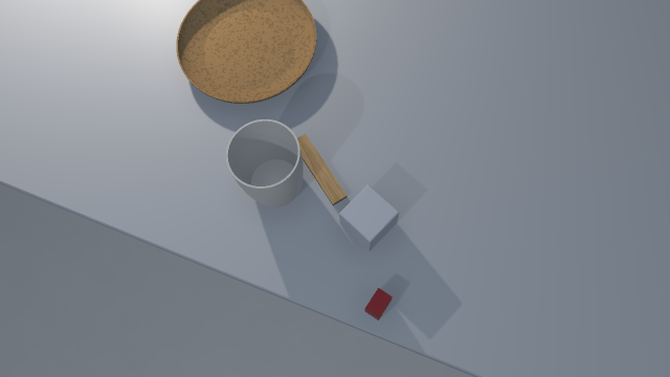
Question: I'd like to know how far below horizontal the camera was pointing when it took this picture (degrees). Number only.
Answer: 71

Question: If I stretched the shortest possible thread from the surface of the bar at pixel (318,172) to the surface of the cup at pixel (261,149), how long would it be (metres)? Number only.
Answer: 0.013

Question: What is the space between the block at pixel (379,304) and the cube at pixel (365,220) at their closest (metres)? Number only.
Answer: 0.053

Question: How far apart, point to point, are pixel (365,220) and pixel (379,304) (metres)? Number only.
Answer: 0.104

